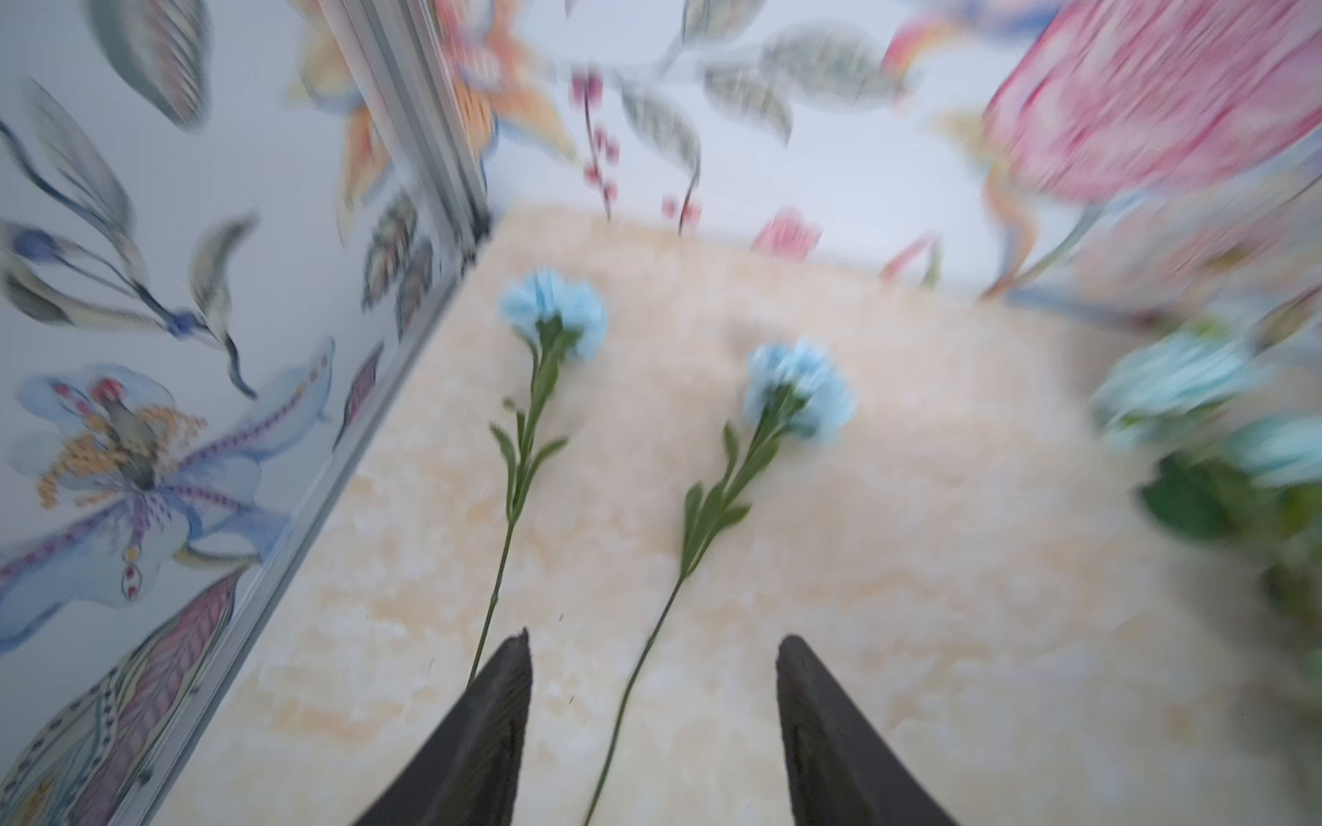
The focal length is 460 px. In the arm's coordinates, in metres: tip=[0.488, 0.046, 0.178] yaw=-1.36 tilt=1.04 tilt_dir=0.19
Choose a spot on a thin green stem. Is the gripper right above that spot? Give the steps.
Thin green stem: at (682, 577)
Spot straight below the gripper: (639, 696)
Error right in the image ≈ 0.022 m
Error up in the image ≈ 0.054 m
Image right, in the arm's axes = (cos(yaw), sin(yaw)) = (cos(-1.36), sin(-1.36)) = (0.209, -0.978)
Image up, in the arm's axes = (-sin(yaw), cos(yaw)) = (0.978, 0.209)
Move = error right * image right + error up * image up = 0.022 * (0.209, -0.978) + 0.054 * (0.978, 0.209) = (0.057, -0.010) m
New position = tip + move = (0.488, 0.046) + (0.057, -0.010) = (0.545, 0.036) m
Distance to move = sqrt(0.057^2 + (-0.010)^2) = 0.058 m
Lined up (within 0.02 m)? 0.058 >= 0.02, so no
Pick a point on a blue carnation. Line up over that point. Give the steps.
Blue carnation: at (544, 297)
Spot straight below the gripper: (639, 696)
Error right in the image ≈ -0.063 m
Error up in the image ≈ 0.196 m
Image right, in the arm's axes = (cos(yaw), sin(yaw)) = (cos(-1.36), sin(-1.36)) = (0.209, -0.978)
Image up, in the arm's axes = (-sin(yaw), cos(yaw)) = (0.978, 0.209)
Move = error right * image right + error up * image up = -0.063 * (0.209, -0.978) + 0.196 * (0.978, 0.209) = (0.179, 0.103) m
New position = tip + move = (0.488, 0.046) + (0.179, 0.103) = (0.667, 0.149) m
Distance to move = sqrt(0.179^2 + 0.103^2) = 0.207 m
Lined up already (within 0.02 m)? 0.207 >= 0.02, so no
